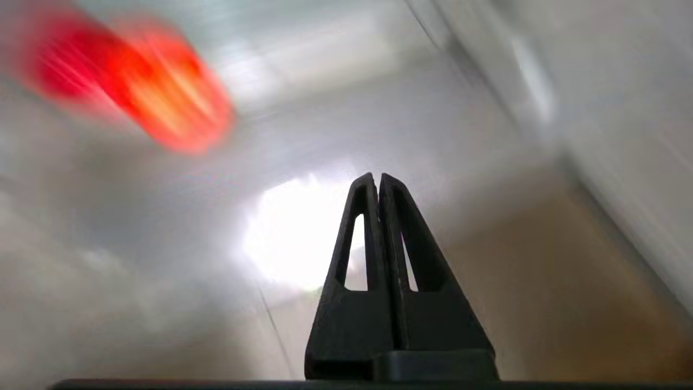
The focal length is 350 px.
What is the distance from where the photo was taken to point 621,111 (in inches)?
13.98
